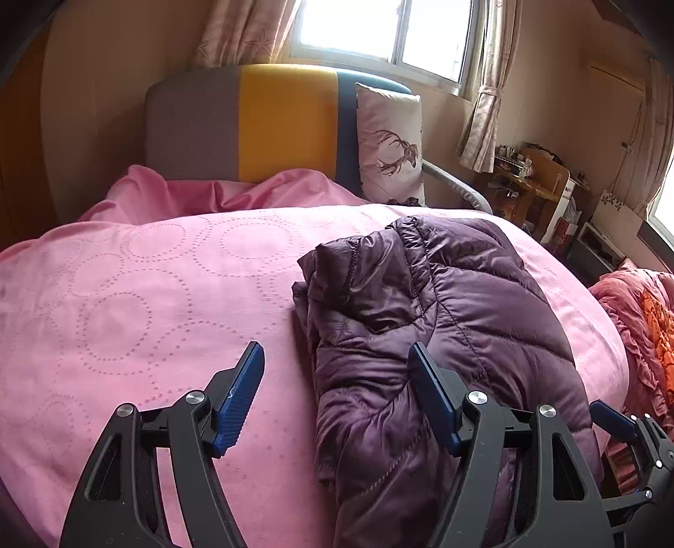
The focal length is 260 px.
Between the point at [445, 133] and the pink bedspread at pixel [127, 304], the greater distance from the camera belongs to the point at [445, 133].
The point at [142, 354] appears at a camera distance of 19.0 centimetres.
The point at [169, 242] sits 32.4 centimetres from the camera.
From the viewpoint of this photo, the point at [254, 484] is 13.0 centimetres away.
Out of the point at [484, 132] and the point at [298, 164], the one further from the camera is the point at [484, 132].
